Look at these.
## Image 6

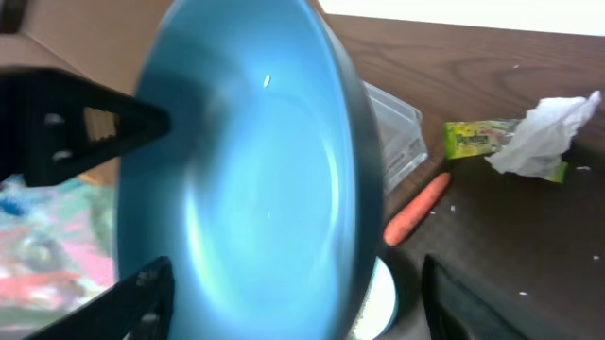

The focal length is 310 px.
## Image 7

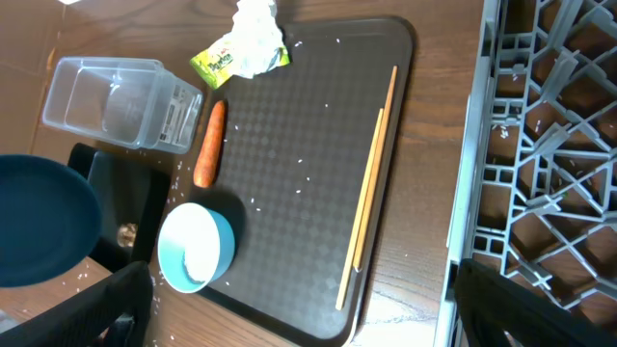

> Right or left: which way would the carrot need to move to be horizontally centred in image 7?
right
